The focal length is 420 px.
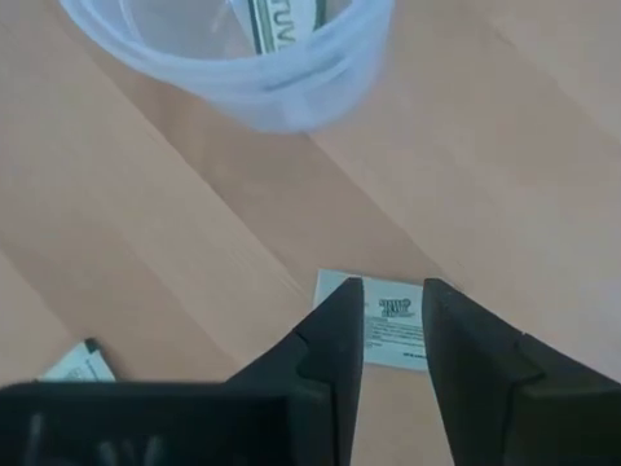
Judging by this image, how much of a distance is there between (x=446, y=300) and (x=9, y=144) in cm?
22.6

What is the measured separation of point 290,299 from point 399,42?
0.419ft

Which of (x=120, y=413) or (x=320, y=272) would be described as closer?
(x=120, y=413)

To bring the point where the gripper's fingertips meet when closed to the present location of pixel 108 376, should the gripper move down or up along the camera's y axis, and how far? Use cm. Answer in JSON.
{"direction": "down", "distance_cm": 4.5}

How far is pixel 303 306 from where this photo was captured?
0.186 meters

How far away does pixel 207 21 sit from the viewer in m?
0.199

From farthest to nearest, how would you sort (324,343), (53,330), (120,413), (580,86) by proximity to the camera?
(53,330) → (580,86) → (324,343) → (120,413)

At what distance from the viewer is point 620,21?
17.5 centimetres

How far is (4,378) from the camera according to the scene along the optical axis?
0.674 feet

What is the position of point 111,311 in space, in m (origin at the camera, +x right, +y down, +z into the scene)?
(-0.090, 0.036, 0.200)

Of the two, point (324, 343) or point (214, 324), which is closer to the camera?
point (324, 343)

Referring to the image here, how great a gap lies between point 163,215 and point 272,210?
0.168 feet

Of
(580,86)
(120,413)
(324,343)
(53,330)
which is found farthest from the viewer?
(53,330)

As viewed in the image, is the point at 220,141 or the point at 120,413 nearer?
the point at 120,413

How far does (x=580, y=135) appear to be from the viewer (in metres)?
0.173

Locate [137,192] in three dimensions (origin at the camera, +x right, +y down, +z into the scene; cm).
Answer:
(-8.0, -1.9, 20.4)

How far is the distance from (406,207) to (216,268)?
90mm

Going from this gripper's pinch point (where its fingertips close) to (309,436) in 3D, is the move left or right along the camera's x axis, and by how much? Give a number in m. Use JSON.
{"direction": "left", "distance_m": 0.020}

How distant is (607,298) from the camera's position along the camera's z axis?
16.5cm

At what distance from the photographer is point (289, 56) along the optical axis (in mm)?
108

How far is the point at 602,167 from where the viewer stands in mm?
170

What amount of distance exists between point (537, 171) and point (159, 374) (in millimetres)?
190

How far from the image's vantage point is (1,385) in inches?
8.08

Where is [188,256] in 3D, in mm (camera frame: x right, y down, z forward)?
(-55, 11, 197)

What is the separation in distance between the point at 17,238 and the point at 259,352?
0.424 feet

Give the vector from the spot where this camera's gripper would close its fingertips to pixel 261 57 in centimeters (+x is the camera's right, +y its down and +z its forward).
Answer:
(-3.3, -6.3, 0.1)

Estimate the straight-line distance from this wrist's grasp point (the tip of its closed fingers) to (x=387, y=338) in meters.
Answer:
0.077
